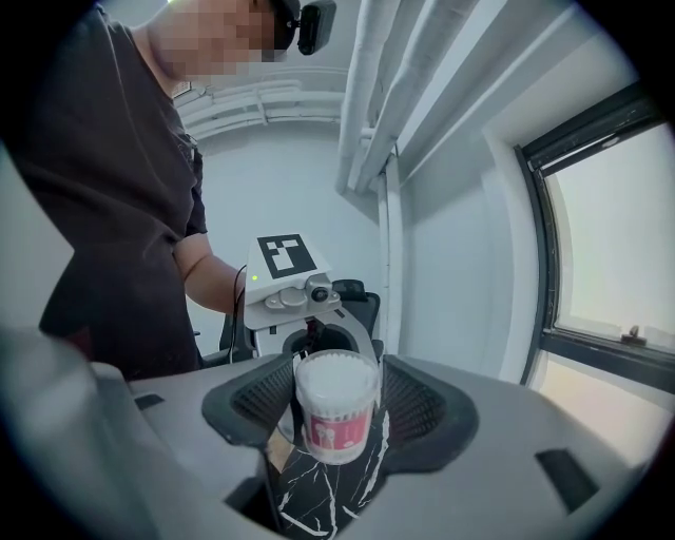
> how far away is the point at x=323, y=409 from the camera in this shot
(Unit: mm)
About 75 millimetres from the camera.
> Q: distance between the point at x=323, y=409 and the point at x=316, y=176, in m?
Around 1.679 metres.
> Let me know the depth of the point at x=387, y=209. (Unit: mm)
Close to 1013 millimetres.
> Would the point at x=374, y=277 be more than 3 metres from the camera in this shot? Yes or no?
No
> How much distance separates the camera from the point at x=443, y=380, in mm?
63 millimetres or so.
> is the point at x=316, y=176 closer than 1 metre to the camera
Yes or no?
No
